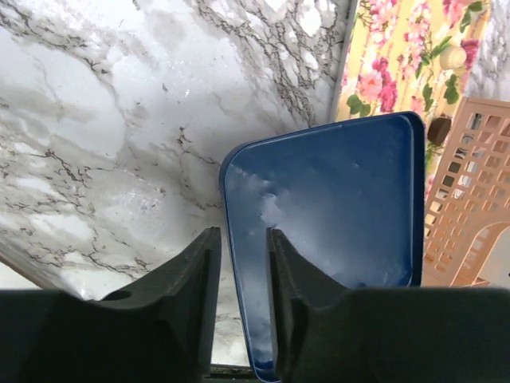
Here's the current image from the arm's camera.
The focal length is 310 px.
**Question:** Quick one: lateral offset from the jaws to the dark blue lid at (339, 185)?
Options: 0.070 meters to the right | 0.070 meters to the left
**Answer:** 0.070 meters to the right

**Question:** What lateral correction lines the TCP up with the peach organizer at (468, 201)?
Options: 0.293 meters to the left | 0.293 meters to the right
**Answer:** 0.293 meters to the right

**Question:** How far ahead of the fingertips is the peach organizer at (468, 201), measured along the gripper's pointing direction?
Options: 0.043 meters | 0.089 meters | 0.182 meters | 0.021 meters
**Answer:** 0.182 meters

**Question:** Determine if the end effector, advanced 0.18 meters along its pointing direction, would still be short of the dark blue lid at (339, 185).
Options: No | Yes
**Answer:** No

